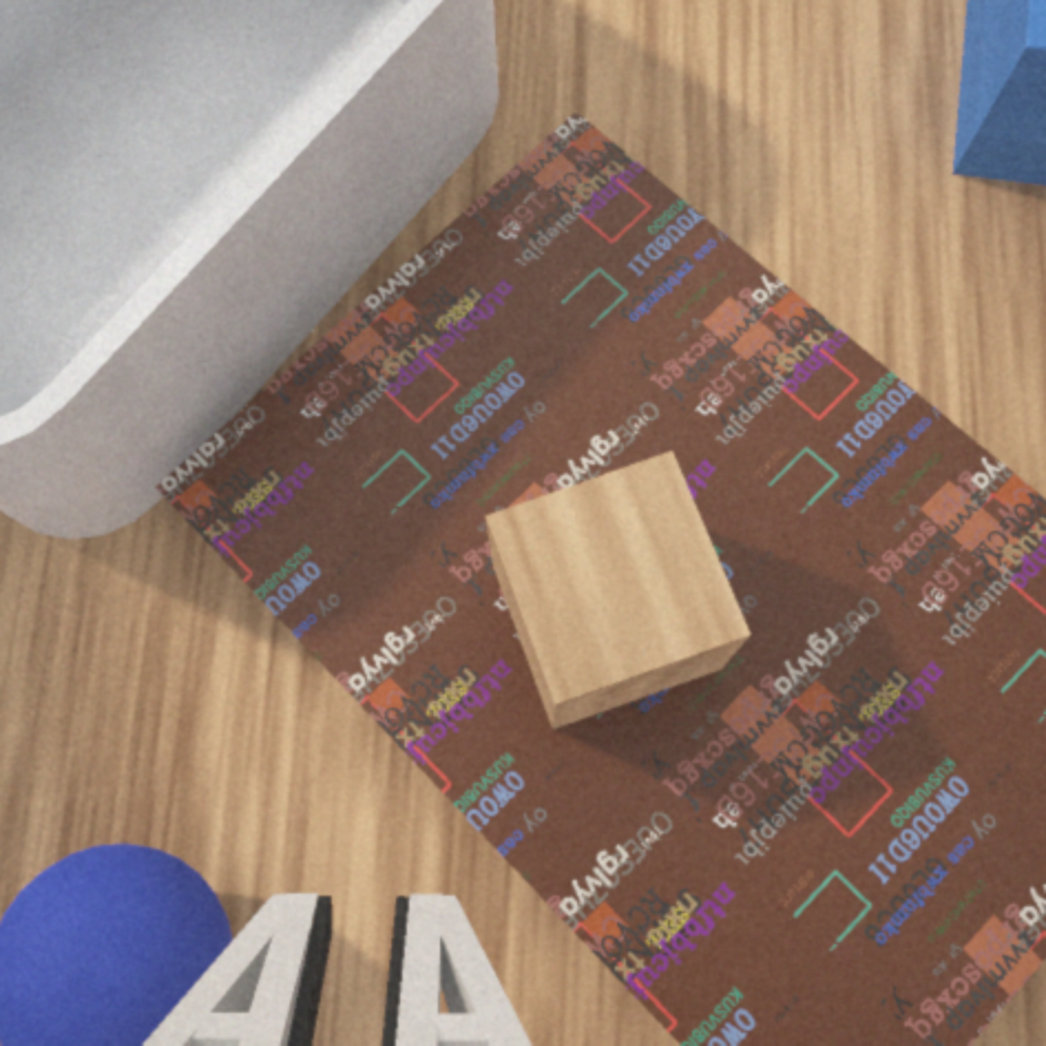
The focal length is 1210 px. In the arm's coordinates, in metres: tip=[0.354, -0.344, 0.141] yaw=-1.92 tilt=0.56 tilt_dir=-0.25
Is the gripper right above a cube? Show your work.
Cube: at (615, 589)
Where the gripper would land: (442, 898)
Offset right in the picture: about 0.030 m
Offset up in the picture: about 0.048 m
Picture right, in the arm's axes = (cos(yaw), sin(yaw)) = (cos(-1.92), sin(-1.92)) = (-0.342, -0.940)
Picture up, in the arm's axes = (-sin(yaw), cos(yaw)) = (0.940, -0.342)
Move = offset right * picture right + offset up * picture up = 0.030 * (-0.342, -0.940) + 0.048 * (0.940, -0.342) = (0.035, -0.045) m
Goal = tip + move = (0.354, -0.344) + (0.035, -0.045) = (0.389, -0.389) m
Length of the move = sqrt(0.035^2 + (-0.045)^2) = 0.057 m
Lined up (within 0.02 m)? 0.057 >= 0.02, so no
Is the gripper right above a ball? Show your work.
Ball: at (102, 949)
Where the gripper would land: (442, 898)
Offset right in the picture: about -0.049 m
Offset up in the picture: about -0.007 m
Picture right, in the arm's axes = (cos(yaw), sin(yaw)) = (cos(-1.92), sin(-1.92)) = (-0.342, -0.940)
Picture up, in the arm's axes = (-sin(yaw), cos(yaw)) = (0.940, -0.342)
Move = offset right * picture right + offset up * picture up = -0.049 * (-0.342, -0.940) + (-0.007) * (0.940, -0.342) = (0.010, 0.048) m
Goal = tip + move = (0.354, -0.344) + (0.010, 0.048) = (0.364, -0.296) m
Length of the move = sqrt(0.010^2 + 0.048^2) = 0.049 m
Lined up (within 0.02 m)? 0.049 >= 0.02, so no
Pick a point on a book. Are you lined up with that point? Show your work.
Book: at (859, 558)
Where the gripper would land: (442, 898)
Offset right in the picture: about 0.078 m
Offset up in the picture: about 0.061 m
Picture right, in the arm's axes = (cos(yaw), sin(yaw)) = (cos(-1.92), sin(-1.92)) = (-0.342, -0.940)
Picture up, in the arm's axes = (-sin(yaw), cos(yaw)) = (0.940, -0.342)
Move = offset right * picture right + offset up * picture up = 0.078 * (-0.342, -0.940) + 0.061 * (0.940, -0.342) = (0.031, -0.094) m
Goal = tip + move = (0.354, -0.344) + (0.031, -0.094) = (0.385, -0.438) m
Length of the move = sqrt(0.031^2 + (-0.094)^2) = 0.099 m
Lined up (within 0.02 m)? 0.099 >= 0.02, so no
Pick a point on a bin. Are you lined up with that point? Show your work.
Bin: at (69, 184)
Where the gripper would land: (442, 898)
Offset right in the picture: about -0.083 m
Offset up in the picture: about 0.150 m
Picture right, in the arm's axes = (cos(yaw), sin(yaw)) = (cos(-1.92), sin(-1.92)) = (-0.342, -0.940)
Picture up, in the arm's axes = (-sin(yaw), cos(yaw)) = (0.940, -0.342)
Move = offset right * picture right + offset up * picture up = -0.083 * (-0.342, -0.940) + 0.150 * (0.940, -0.342) = (0.169, 0.027) m
Goal = tip + move = (0.354, -0.344) + (0.169, 0.027) = (0.523, -0.317) m
Length of the move = sqrt(0.169^2 + 0.027^2) = 0.171 m
Lined up (within 0.02 m)? 0.171 >= 0.02, so no
